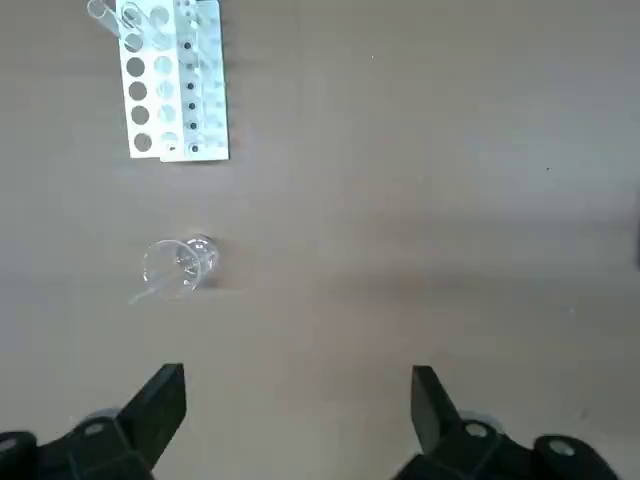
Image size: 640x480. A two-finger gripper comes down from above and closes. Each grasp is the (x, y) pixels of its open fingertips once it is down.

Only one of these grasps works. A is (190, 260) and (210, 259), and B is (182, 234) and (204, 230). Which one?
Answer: A

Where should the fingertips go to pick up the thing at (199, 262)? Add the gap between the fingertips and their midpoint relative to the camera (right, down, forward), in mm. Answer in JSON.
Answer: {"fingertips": [[190, 263], [212, 258]], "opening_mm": 34, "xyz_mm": [-184, 24, 593]}

